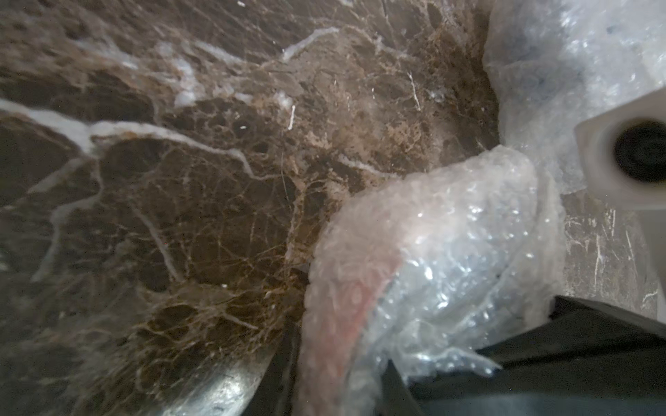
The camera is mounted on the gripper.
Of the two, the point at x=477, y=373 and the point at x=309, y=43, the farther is the point at x=309, y=43.
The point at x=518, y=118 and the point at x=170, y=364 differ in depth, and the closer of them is the point at x=170, y=364.
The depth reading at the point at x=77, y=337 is 3.3 in.
